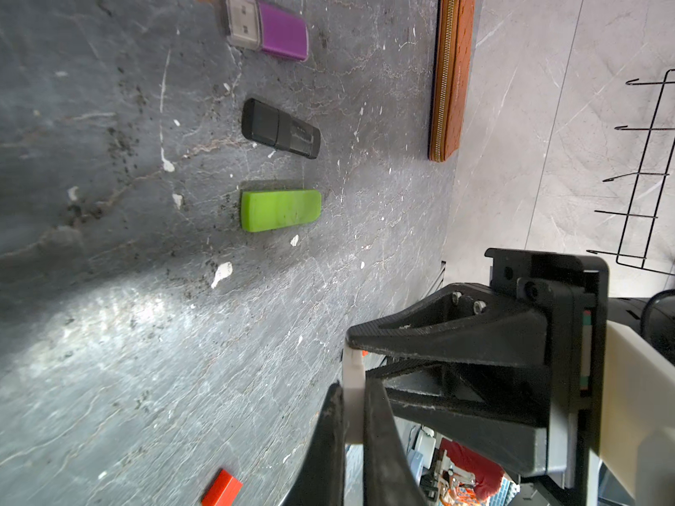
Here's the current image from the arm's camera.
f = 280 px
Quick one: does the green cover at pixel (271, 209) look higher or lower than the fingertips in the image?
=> higher
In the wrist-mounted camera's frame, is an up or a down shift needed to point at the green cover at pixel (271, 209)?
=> up
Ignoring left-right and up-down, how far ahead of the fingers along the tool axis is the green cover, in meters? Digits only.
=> 0.072
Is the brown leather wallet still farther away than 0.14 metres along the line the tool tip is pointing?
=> yes
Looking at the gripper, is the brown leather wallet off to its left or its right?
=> right
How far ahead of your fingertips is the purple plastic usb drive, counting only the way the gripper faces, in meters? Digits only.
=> 0.082
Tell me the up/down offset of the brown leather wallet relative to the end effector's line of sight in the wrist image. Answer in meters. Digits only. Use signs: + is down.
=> -0.105
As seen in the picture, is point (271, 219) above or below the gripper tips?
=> above
